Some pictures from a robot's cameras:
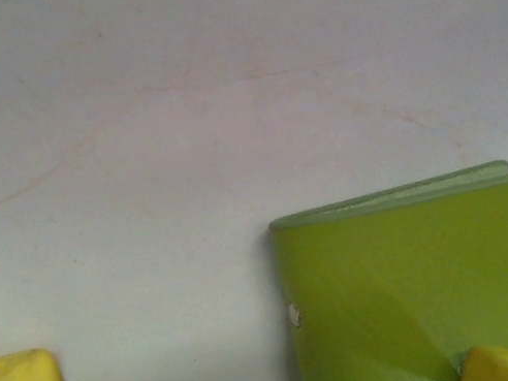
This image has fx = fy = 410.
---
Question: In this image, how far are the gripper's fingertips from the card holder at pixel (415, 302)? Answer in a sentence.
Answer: The card holder at pixel (415, 302) lies roughly 0.043 m from the fingertips.

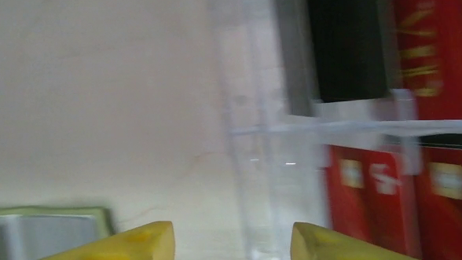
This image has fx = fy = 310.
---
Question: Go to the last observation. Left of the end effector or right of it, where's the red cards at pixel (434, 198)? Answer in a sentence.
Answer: In the photo, the red cards at pixel (434, 198) are found to the right of the gripper.

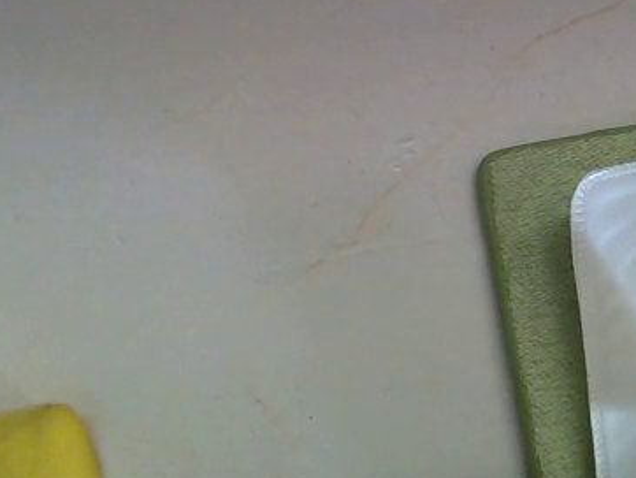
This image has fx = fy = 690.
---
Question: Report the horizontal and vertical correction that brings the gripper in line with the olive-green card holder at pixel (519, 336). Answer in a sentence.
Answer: Depth aside, aligning with the olive-green card holder at pixel (519, 336) needs a move of 0.015 m right and 0.007 m up.

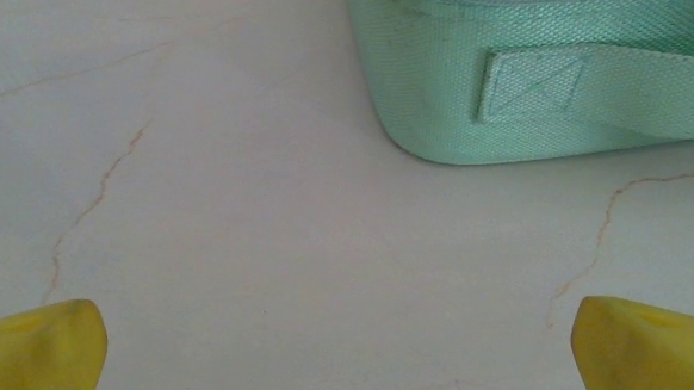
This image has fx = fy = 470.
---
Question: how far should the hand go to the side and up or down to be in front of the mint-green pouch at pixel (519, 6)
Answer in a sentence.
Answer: To line the gripper up with the mint-green pouch at pixel (519, 6), it should move 0.053 m right and 0.051 m up.

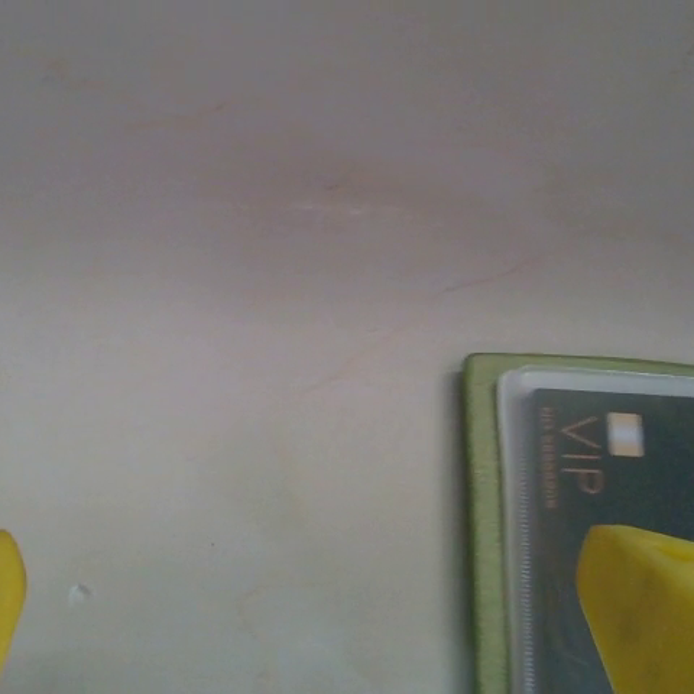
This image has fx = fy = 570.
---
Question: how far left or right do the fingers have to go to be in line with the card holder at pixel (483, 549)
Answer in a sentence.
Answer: Relative to the jaws, the side-to-side position of the card holder at pixel (483, 549) is 0.049 m right.

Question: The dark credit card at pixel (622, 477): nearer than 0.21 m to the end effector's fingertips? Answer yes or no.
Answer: Yes

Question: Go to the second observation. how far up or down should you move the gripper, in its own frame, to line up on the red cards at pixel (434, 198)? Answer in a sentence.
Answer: The up/down offset of the red cards at pixel (434, 198) from the tool axis, in the gripper's frame, is 0.007 m up.

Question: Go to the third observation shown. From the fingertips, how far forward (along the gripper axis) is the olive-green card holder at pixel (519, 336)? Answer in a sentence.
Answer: The along-axis distance from the fingertips to the olive-green card holder at pixel (519, 336) works out to 0.012 m.

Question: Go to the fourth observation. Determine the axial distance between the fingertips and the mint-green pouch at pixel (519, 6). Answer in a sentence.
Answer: Along where the gripper points, the separation between its tips and the mint-green pouch at pixel (519, 6) is 0.070 m.

